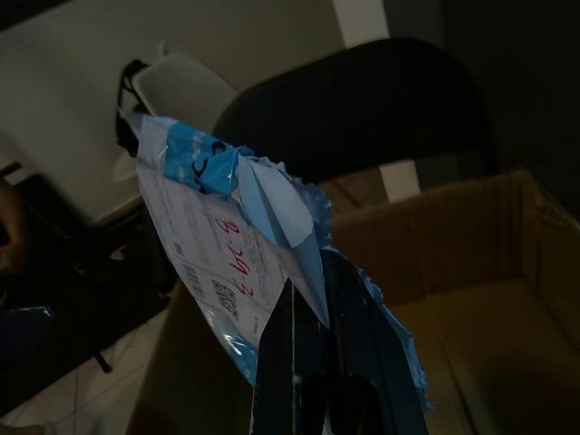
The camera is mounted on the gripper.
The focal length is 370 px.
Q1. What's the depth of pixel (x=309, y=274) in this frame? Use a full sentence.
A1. The distance between the lens and pixel (x=309, y=274) is 77 mm.

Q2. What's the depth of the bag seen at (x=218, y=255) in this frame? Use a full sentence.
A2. The distance between the lens and the bag seen at (x=218, y=255) is 149 mm.

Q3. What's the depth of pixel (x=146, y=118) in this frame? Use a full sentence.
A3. The distance between the lens and pixel (x=146, y=118) is 138 mm.

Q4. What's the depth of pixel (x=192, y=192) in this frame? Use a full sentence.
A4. The distance between the lens and pixel (x=192, y=192) is 128 mm.

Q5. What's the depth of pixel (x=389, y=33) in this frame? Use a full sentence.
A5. The distance between the lens and pixel (x=389, y=33) is 645 mm.

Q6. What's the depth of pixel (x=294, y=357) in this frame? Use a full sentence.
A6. The distance between the lens and pixel (x=294, y=357) is 70 mm.

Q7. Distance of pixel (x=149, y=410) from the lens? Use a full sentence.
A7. The camera is separated from pixel (x=149, y=410) by 358 mm.

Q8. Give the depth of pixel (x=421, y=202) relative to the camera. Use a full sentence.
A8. From the look of it, pixel (x=421, y=202) is 427 mm from the camera.

